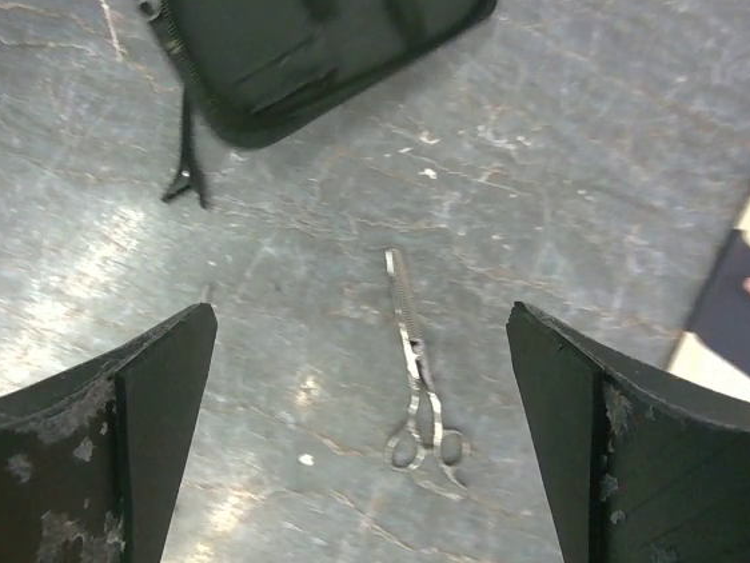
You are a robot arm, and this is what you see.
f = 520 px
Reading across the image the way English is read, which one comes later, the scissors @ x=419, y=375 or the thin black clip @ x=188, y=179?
the scissors
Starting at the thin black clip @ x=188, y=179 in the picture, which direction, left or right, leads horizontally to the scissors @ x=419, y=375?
right
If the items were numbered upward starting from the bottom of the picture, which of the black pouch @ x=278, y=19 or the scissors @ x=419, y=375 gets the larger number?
the black pouch
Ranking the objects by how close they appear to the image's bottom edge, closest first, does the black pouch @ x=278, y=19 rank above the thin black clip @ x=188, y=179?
no
